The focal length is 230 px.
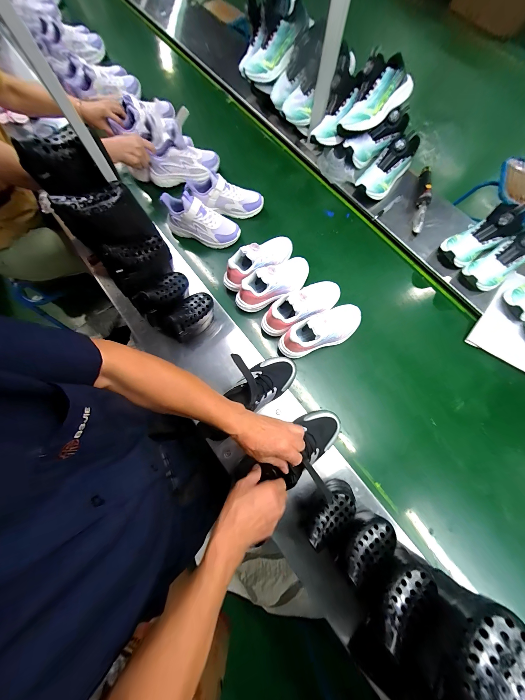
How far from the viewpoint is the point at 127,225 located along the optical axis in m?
0.534

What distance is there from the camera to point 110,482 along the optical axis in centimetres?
25.7

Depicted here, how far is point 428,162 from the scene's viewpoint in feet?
5.711

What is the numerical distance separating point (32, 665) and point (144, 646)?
0.166m

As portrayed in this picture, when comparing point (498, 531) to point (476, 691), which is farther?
point (498, 531)

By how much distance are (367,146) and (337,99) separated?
5.98 inches

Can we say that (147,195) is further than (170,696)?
Yes

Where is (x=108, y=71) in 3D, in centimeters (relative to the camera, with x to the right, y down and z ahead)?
(-56.4, -102.1, 86.1)

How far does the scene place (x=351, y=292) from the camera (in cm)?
71.3

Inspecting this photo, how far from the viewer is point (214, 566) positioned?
30.6 centimetres

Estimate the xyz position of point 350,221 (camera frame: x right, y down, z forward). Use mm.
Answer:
(290, -424, 775)

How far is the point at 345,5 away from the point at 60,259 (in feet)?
3.384

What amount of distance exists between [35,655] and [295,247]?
0.844 meters

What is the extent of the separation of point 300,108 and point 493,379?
39.03 inches

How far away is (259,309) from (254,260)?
0.132 meters

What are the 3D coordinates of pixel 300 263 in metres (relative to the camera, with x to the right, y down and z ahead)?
(0.109, -0.248, 0.671)

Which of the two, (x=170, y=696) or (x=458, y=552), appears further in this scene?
(x=458, y=552)

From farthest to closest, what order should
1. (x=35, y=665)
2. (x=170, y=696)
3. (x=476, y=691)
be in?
(x=476, y=691) → (x=170, y=696) → (x=35, y=665)

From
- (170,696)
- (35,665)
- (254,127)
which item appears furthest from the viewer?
(254,127)

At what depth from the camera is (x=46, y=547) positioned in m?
0.180

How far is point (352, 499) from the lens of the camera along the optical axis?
1.520 ft

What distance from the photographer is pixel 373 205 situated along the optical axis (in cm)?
78.3

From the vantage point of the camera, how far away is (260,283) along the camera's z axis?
65.2 centimetres
